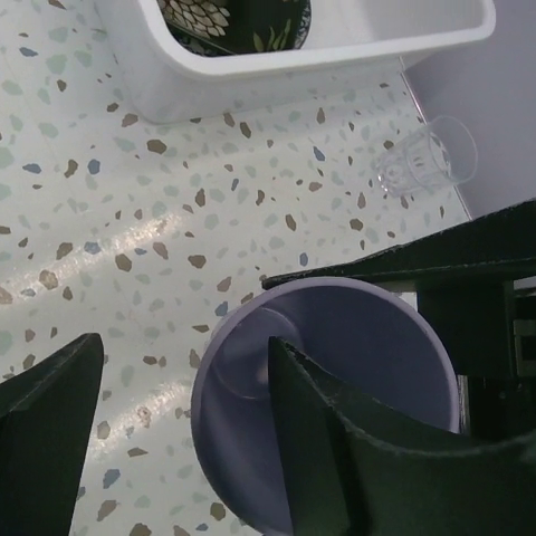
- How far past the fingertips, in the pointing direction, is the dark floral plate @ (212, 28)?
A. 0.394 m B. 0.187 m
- A
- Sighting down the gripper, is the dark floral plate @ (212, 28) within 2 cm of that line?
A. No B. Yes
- A
